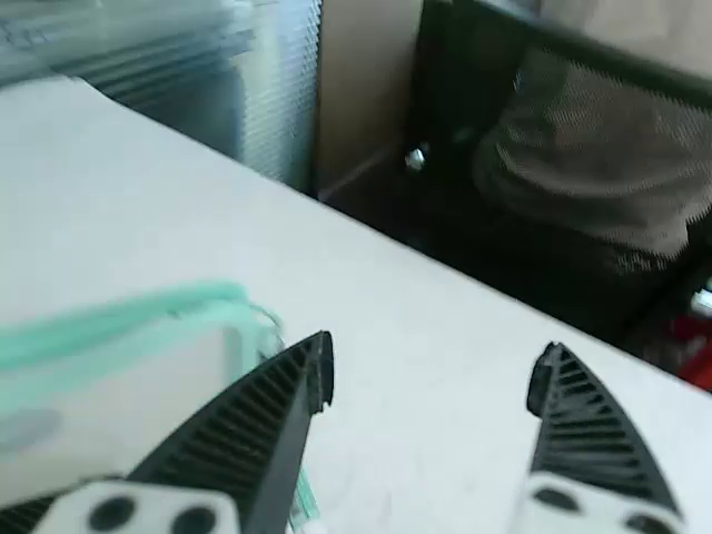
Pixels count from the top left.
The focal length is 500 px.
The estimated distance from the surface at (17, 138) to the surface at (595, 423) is 67.6 centimeters.
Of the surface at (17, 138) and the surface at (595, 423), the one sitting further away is the surface at (17, 138).
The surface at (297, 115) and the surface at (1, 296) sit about 87.1 centimeters from each other.
